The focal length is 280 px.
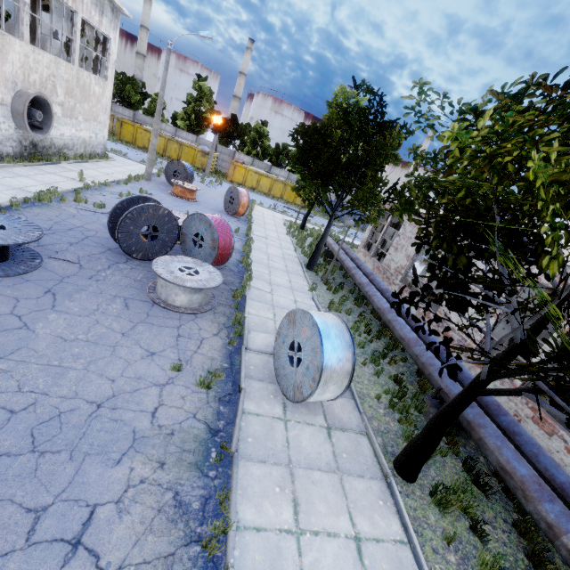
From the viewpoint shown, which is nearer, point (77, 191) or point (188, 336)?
point (188, 336)

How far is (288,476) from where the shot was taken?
5012 mm

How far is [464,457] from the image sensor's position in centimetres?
703

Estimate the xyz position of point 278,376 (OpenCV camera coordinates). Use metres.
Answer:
(-0.17, 2.26, 7.05)

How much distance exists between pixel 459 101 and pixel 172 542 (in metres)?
6.85

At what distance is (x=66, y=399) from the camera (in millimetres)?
4820

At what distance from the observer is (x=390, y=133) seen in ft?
45.0

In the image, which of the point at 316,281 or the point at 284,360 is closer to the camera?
the point at 284,360

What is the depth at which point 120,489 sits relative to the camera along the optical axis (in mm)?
3982

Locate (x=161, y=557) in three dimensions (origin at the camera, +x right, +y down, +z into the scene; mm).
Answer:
(-1524, 3362, 3521)

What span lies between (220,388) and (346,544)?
135 inches

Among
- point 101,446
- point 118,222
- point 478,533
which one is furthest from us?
point 118,222

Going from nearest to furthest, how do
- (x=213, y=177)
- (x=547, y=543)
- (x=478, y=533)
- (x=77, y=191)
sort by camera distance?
(x=478, y=533) < (x=547, y=543) < (x=77, y=191) < (x=213, y=177)

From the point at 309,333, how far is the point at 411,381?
17.3 feet

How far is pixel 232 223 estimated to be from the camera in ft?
63.5

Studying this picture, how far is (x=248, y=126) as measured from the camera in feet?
152

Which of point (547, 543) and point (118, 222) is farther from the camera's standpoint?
point (118, 222)

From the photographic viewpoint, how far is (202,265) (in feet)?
30.7

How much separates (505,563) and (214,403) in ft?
19.4

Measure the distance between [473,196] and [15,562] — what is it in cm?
711

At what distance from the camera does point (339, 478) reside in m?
5.32

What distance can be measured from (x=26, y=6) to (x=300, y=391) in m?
20.2

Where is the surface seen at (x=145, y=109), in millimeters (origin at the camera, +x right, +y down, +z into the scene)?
(-23628, -29818, 48312)
